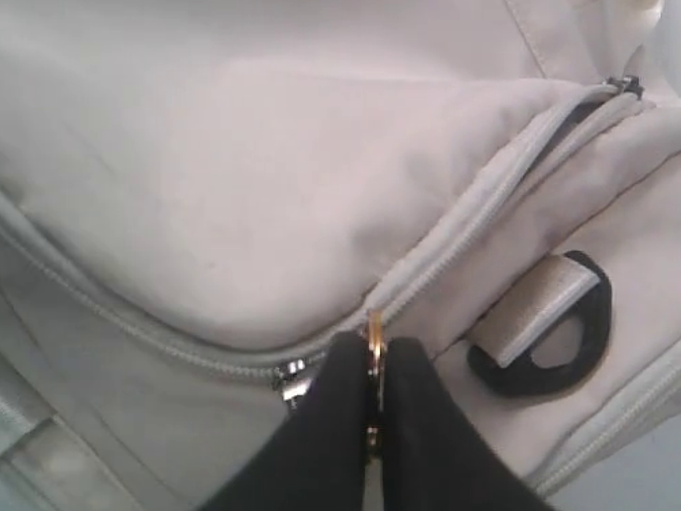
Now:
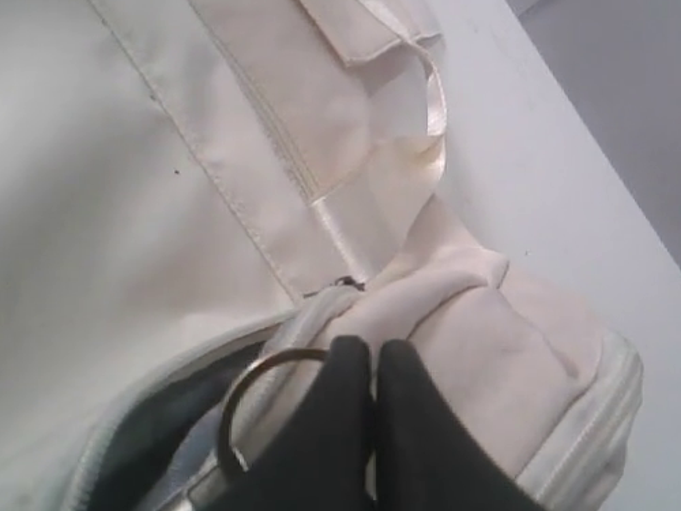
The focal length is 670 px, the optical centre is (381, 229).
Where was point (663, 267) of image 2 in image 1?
out of view
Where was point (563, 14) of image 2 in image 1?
out of view
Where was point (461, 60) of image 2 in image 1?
out of view
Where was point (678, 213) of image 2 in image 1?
out of view
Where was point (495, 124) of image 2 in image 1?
out of view
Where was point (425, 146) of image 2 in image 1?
out of view
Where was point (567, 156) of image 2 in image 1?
out of view
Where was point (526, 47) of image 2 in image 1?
out of view
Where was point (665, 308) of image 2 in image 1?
out of view
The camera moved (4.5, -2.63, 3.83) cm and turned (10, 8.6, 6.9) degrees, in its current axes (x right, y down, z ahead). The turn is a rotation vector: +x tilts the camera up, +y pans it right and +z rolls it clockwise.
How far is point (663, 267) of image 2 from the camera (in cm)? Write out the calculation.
In image 1: out of view, so can't triangulate
Depth by eye ≈ 50.9 cm
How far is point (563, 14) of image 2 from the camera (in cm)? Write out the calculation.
In image 1: out of view, so can't triangulate
Depth by eye ≈ 92.5 cm
